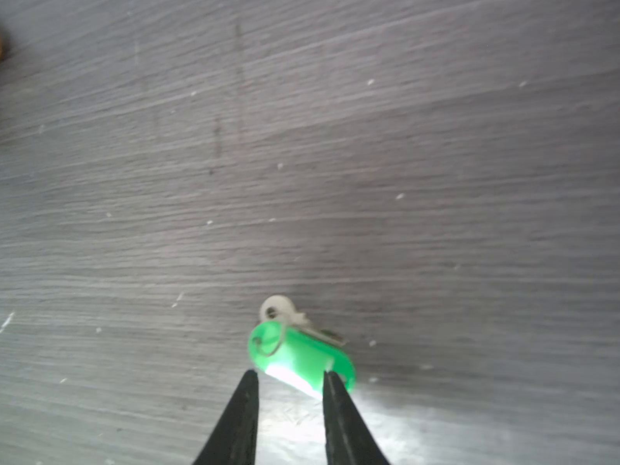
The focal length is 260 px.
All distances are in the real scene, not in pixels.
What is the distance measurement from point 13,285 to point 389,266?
23.4 centimetres

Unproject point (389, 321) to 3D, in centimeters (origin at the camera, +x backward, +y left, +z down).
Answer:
(-11.0, -3.2, 3.5)

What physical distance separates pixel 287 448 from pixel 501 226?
0.126 metres

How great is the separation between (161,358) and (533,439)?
163 millimetres

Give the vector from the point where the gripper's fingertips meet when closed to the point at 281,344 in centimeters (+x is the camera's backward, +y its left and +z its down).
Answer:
(-1.4, 0.4, -0.8)

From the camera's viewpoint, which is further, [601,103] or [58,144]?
[58,144]

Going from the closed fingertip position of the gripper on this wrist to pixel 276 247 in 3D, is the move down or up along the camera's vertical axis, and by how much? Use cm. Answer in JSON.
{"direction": "up", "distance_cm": 4.5}

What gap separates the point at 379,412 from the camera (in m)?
0.110

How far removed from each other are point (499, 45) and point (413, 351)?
114mm

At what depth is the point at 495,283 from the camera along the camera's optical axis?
10.2cm

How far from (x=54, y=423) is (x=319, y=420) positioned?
0.555 feet

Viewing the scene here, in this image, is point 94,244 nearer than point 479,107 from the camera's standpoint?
No

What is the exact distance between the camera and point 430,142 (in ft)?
0.353

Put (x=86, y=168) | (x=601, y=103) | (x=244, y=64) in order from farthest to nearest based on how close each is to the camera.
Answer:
(x=86, y=168), (x=244, y=64), (x=601, y=103)

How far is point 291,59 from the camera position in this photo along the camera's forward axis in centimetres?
12.0

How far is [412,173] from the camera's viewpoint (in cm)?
10.9

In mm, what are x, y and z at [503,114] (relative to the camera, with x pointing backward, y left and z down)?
(-103, -72, -41)

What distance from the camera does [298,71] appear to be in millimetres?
119

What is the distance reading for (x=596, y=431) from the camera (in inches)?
3.77

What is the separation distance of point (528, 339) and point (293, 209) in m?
0.101

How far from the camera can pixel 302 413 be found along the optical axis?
11.7 cm

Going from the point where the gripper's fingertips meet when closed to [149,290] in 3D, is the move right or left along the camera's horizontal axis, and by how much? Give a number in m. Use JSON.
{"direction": "left", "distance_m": 0.079}

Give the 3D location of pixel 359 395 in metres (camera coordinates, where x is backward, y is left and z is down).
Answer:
(-0.111, -0.020, 0.065)

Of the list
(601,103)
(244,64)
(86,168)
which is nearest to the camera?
(601,103)

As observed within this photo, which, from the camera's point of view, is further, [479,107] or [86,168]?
[86,168]

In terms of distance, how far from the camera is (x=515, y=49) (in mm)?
102

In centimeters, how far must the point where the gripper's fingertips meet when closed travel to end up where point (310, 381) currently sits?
1.3
